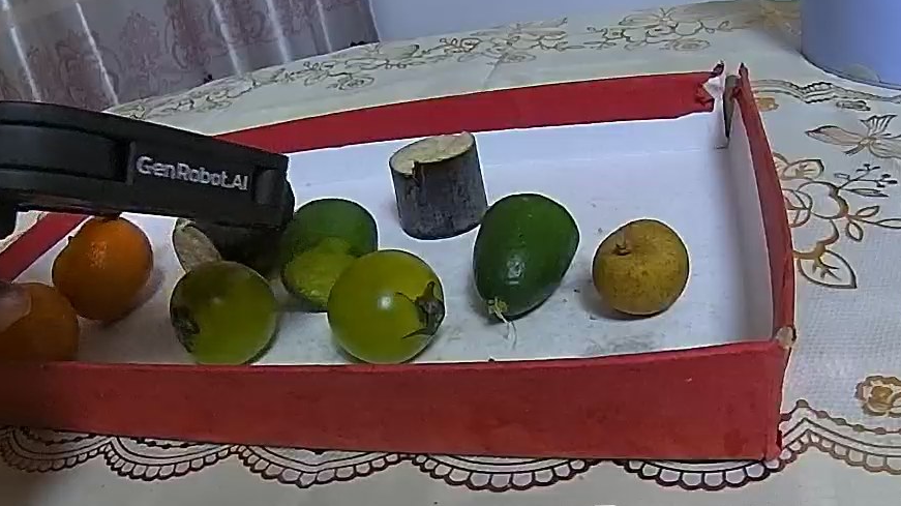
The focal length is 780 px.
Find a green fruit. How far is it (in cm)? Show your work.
Location: (385, 307)
Opposite edges: (328, 306), (444, 306)
Size in pixels = 444 - 328 = 116 px
Real size: about 3.4 cm
Depth = focal length * real size / size in pixels = 780 * 3.4 / 116 = 22.9 cm
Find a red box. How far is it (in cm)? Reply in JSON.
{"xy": [707, 400], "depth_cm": 15.9}
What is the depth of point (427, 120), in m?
0.340
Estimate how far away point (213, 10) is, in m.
1.156
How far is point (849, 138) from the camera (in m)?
0.295
